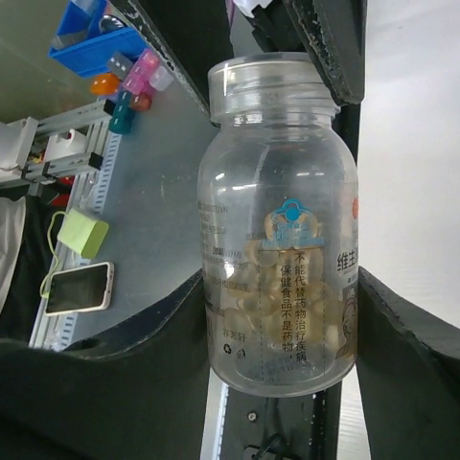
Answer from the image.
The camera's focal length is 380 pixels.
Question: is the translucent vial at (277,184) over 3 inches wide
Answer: No

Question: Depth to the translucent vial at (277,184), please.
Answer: That's 3.9 inches.

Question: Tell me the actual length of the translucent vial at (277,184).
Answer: Best guess, 3.7 inches.

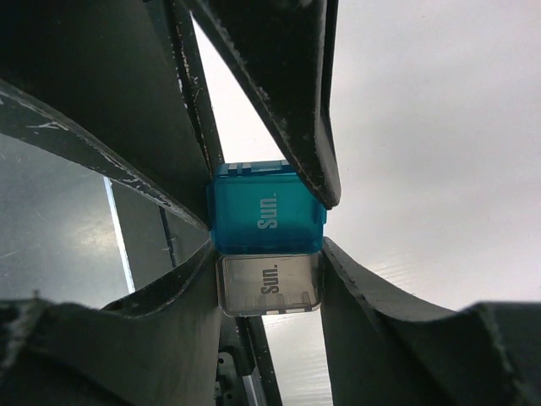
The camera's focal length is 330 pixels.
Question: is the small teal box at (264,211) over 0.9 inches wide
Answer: Yes

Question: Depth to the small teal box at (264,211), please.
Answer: That's 4.6 inches.

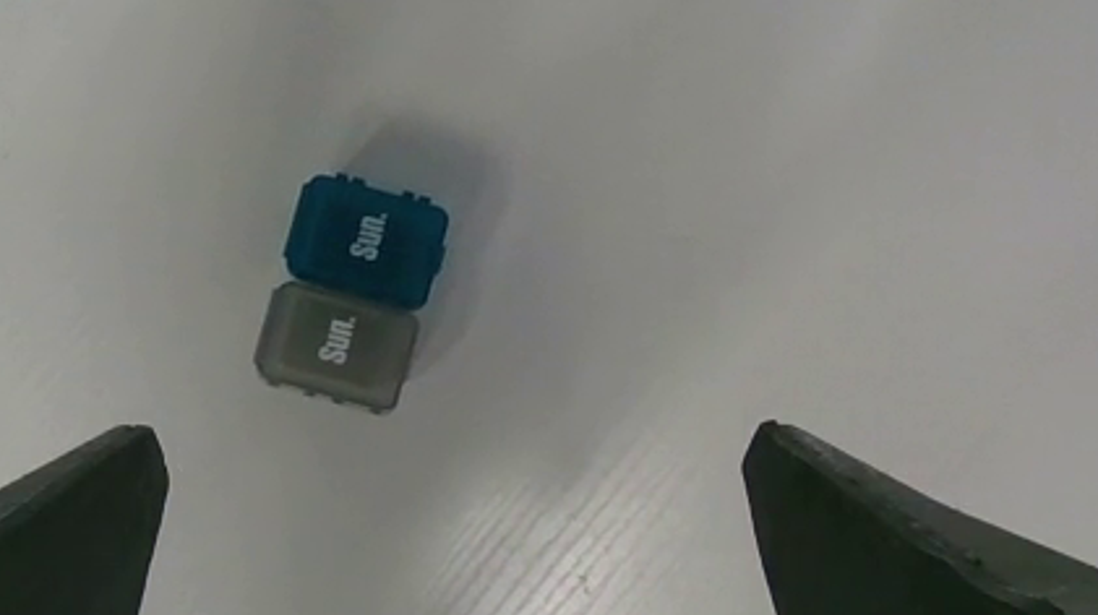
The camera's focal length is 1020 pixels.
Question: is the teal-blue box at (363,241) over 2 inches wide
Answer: No

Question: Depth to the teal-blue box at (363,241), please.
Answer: That's 10.5 inches.

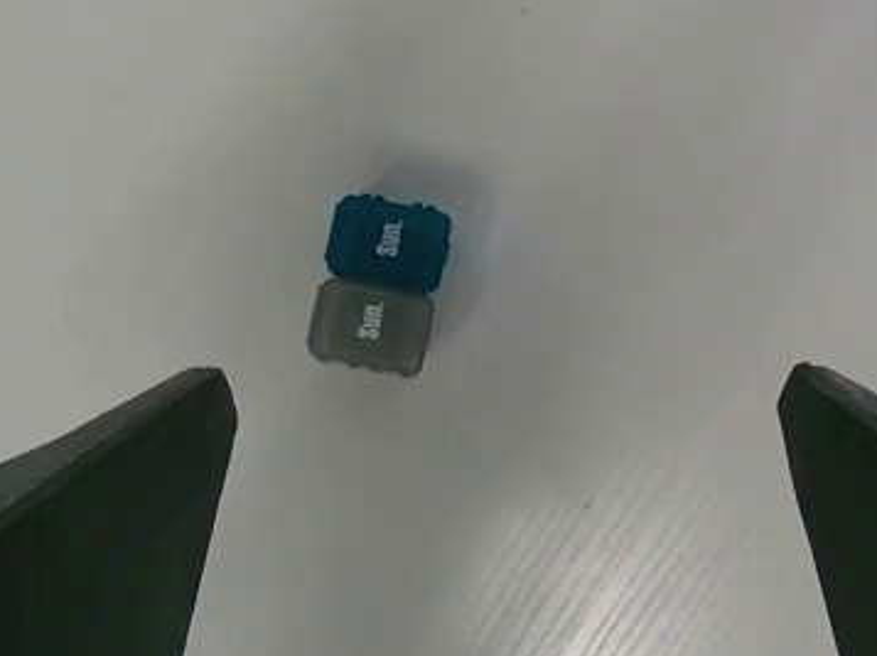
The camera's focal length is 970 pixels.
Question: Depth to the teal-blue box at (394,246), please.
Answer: That's 12.7 inches.

